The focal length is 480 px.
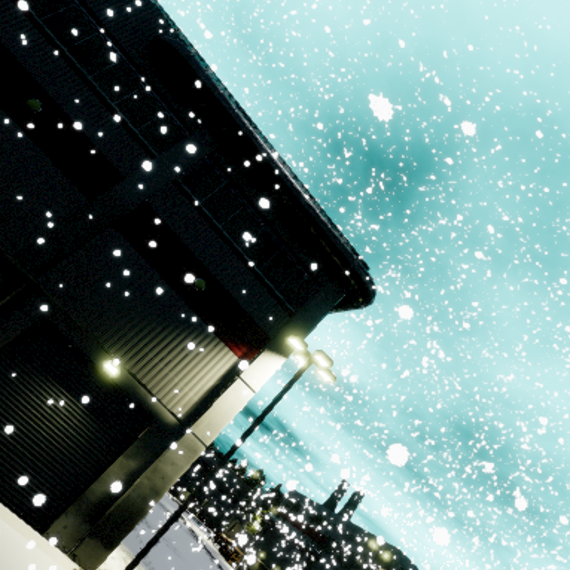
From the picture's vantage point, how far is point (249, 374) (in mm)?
18580

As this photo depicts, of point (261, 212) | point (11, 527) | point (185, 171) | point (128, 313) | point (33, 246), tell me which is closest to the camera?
point (11, 527)

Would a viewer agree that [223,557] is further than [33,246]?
Yes

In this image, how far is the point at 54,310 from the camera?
54.2 feet

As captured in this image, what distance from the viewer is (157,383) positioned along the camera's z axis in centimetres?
1746

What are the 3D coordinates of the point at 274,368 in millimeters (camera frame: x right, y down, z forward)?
(-311, 3260, 19020)

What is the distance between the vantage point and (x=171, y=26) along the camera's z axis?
1923 cm

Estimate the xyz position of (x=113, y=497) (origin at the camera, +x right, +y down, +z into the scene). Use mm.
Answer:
(-5459, 6926, 16514)

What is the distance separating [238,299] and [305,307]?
282cm

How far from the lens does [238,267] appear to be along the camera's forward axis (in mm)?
19175

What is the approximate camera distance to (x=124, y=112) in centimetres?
1830

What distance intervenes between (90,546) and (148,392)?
486 cm

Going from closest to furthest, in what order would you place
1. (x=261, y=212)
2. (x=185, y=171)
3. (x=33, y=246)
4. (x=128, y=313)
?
(x=33, y=246), (x=128, y=313), (x=185, y=171), (x=261, y=212)

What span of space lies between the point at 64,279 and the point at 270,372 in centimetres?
787

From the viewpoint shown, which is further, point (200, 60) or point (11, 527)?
point (200, 60)

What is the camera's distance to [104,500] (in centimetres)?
1640

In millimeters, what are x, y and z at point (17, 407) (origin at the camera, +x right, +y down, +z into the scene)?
(-8201, 3777, 16110)

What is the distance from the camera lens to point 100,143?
1771 centimetres

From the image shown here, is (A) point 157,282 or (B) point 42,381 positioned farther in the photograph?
(A) point 157,282

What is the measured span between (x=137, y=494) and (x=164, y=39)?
16.0m

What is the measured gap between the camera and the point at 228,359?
18563mm

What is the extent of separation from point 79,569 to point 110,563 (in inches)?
145

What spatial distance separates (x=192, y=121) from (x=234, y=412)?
1135 cm
